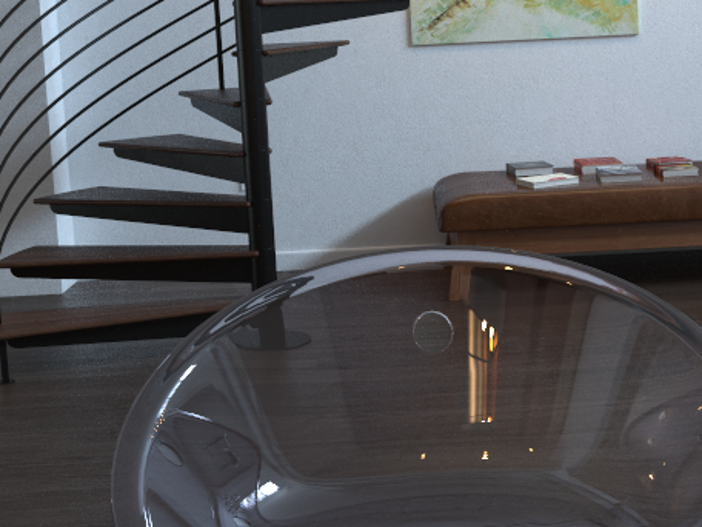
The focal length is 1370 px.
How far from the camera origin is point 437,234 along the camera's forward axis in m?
6.66

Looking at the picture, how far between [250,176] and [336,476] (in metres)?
3.88

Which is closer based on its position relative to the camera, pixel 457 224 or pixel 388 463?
pixel 388 463

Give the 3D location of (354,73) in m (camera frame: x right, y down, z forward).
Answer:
(0.02, -0.91, 6.53)

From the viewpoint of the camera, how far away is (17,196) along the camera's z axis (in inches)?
252

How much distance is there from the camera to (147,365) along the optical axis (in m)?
5.05

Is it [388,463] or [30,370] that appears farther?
[30,370]

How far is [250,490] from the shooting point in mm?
1229

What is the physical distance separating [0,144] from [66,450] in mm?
2594

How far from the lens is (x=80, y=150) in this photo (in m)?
6.64

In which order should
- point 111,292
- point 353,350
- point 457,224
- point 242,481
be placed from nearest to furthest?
point 242,481, point 353,350, point 457,224, point 111,292

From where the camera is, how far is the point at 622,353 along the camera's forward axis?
1244mm

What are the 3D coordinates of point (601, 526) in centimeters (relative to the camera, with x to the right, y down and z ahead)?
(22, 23, 119)

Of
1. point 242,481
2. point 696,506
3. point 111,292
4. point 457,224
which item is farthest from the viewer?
point 111,292

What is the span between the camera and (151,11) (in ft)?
21.3

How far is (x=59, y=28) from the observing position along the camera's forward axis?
6.54 m

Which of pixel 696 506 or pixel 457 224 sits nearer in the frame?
pixel 696 506

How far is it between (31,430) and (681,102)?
3.60 metres

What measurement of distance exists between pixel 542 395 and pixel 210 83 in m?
5.43

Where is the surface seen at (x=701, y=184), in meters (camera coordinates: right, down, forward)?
(1.48, -0.33, 5.71)

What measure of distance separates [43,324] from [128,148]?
0.98 meters

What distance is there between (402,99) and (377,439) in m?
5.33

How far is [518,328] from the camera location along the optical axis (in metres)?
1.30
